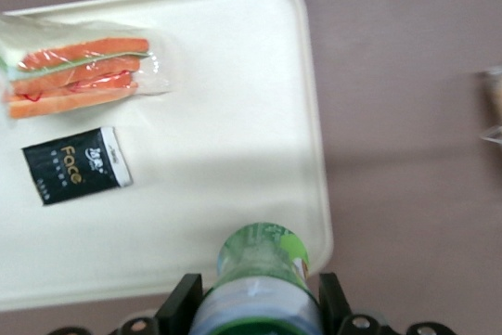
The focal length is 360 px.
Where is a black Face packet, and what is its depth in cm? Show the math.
Position in the image: (82, 163)
Edge pixels: (69, 136), (84, 194)
Apparent span = √((84 − 69)² + (194 − 136)²) = 60 px
Actual span ≈ 5.0 cm
Depth = focal length × actual span / apparent span = 360 × 5.0 / 60 = 30.0 cm
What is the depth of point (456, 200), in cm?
33.2
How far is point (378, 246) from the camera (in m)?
0.341
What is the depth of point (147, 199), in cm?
33.3
